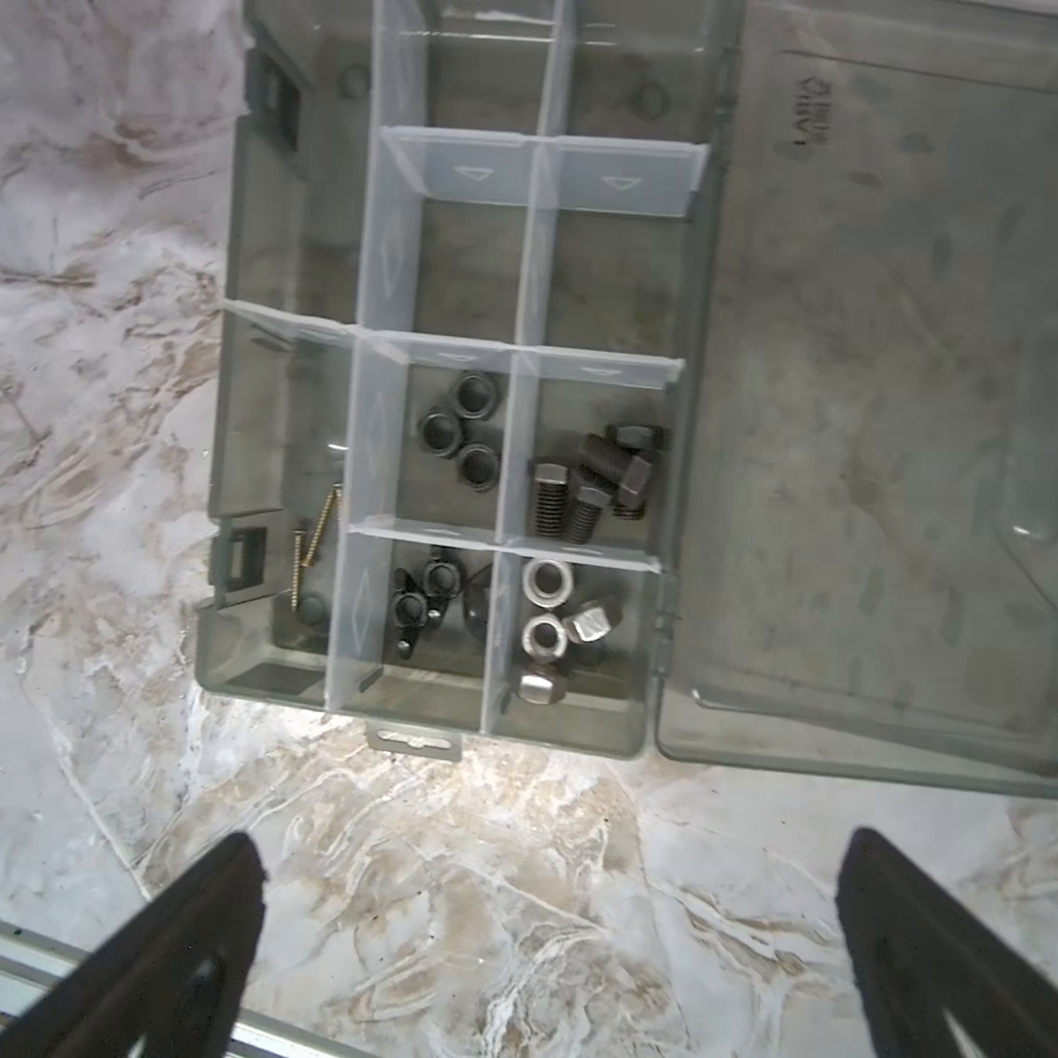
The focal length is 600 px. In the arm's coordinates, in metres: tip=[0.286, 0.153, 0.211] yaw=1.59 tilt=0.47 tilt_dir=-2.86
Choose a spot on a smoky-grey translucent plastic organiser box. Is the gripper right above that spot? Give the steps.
Smoky-grey translucent plastic organiser box: pixel (821, 236)
Spot straight below the gripper: (597, 641)
Gap right in the image ≈ 0.100 m
Gap up in the image ≈ 0.170 m
Image right, in the arm's axes = (cos(yaw), sin(yaw)) = (cos(1.59), sin(1.59)) = (-0.019, 1.000)
Image up, in the arm's axes = (-sin(yaw), cos(yaw)) = (-1.000, -0.019)
Move = gap right * image right + gap up * image up = 0.100 * (-0.019, 1.000) + 0.170 * (-1.000, -0.019) = (-0.172, 0.097) m
New position = tip + move = (0.286, 0.153) + (-0.172, 0.097) = (0.114, 0.250) m
Distance to move = sqrt((-0.172)^2 + 0.097^2) = 0.197 m
Lined up (within 0.02 m)? 0.197 >= 0.02, so no
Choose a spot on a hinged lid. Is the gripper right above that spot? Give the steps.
Hinged lid: pixel (932, 376)
Spot straight below the gripper: (597, 641)
Gap right in the image ≈ 0.150 m
Gap up in the image ≈ 0.110 m
Image right, in the arm's axes = (cos(yaw), sin(yaw)) = (cos(1.59), sin(1.59)) = (-0.019, 1.000)
Image up, in the arm's axes = (-sin(yaw), cos(yaw)) = (-1.000, -0.019)
Move = gap right * image right + gap up * image up = 0.150 * (-0.019, 1.000) + 0.110 * (-1.000, -0.019) = (-0.113, 0.148) m
New position = tip + move = (0.286, 0.153) + (-0.113, 0.148) = (0.173, 0.301) m
Distance to move = sqrt((-0.113)^2 + 0.148^2) = 0.186 m
Lined up (within 0.02 m)? 0.186 >= 0.02, so no
